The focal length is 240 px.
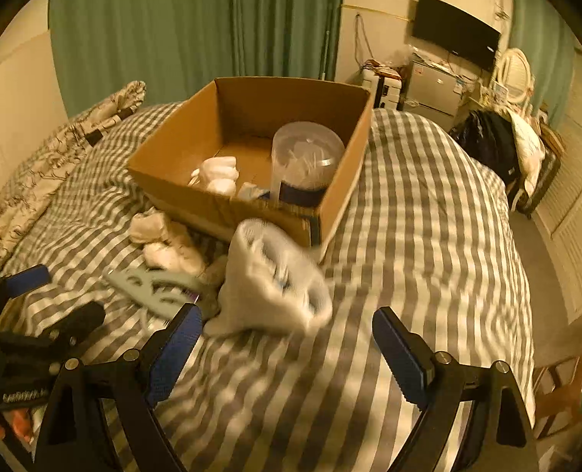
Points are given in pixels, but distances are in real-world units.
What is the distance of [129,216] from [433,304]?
1.102ft

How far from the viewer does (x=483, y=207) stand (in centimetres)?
19.6

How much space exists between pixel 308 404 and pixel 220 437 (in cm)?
5.8

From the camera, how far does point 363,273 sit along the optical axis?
0.193 meters

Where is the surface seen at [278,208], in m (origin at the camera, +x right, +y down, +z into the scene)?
(-0.008, -0.018, 0.153)

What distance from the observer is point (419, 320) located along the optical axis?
0.460 feet

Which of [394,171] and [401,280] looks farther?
[394,171]

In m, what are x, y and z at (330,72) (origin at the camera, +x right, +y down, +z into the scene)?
(0.339, -1.393, 1.644)

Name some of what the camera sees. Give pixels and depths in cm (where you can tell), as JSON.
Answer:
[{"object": "white bag", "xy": [272, 287], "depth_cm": 12.6}, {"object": "clear jar", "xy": [305, 159]}]

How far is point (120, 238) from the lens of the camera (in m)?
0.219

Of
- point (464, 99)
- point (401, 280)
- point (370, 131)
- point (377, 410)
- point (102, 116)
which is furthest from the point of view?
point (464, 99)

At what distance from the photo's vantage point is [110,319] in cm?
16.2

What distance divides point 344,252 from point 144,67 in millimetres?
1413

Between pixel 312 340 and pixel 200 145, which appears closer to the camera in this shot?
pixel 312 340

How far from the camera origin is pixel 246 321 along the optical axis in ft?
0.550

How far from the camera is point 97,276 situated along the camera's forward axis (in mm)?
183

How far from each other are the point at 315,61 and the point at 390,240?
2.050 meters

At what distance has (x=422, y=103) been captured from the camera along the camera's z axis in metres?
1.263
